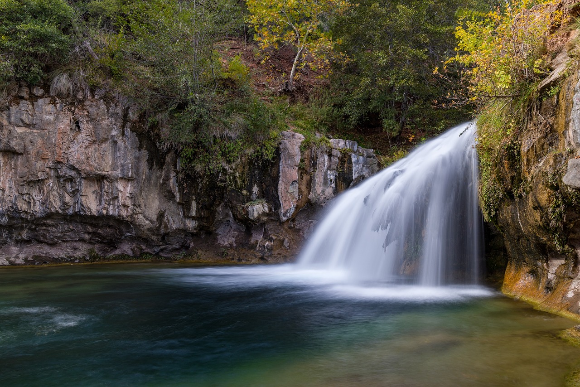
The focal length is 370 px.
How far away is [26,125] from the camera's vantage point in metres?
11.3

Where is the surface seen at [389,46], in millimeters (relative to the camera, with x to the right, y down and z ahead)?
(3566, -5297, 13422)

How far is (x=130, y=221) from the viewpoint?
40.4 ft

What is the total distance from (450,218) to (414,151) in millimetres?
3882

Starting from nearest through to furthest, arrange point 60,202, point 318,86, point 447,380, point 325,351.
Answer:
point 447,380 < point 325,351 < point 60,202 < point 318,86

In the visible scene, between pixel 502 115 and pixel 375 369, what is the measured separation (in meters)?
5.66

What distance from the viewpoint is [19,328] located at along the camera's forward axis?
5.20 metres

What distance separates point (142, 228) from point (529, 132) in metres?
11.2

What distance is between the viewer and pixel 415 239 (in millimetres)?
8430

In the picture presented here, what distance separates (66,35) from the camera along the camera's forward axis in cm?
1184

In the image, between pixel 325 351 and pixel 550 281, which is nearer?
pixel 325 351

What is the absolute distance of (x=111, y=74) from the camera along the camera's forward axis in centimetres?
1268

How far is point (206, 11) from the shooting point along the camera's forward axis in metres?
12.6

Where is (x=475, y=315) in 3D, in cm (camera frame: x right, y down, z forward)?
(274, 180, 552)

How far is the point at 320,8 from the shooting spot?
15586 millimetres

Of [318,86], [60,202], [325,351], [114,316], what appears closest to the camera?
[325,351]

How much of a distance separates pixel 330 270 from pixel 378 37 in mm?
8623

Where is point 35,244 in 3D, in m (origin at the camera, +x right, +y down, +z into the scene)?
(-8.26, 1.64, 12.09)

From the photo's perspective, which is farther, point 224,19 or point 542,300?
point 224,19

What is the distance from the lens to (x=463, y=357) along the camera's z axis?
396cm

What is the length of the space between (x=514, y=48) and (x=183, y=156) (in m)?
9.76

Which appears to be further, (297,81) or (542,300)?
(297,81)

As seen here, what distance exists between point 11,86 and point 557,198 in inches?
558
